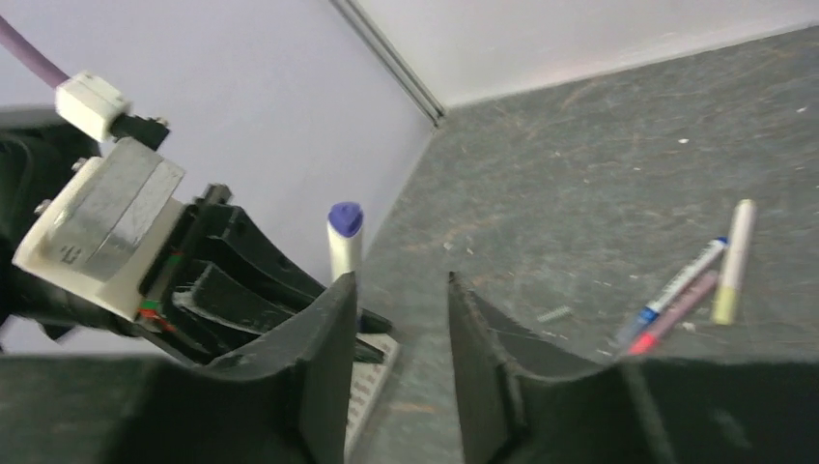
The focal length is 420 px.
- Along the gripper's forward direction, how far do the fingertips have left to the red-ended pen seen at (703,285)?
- Roughly 113 mm
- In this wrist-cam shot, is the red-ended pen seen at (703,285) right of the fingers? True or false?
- True
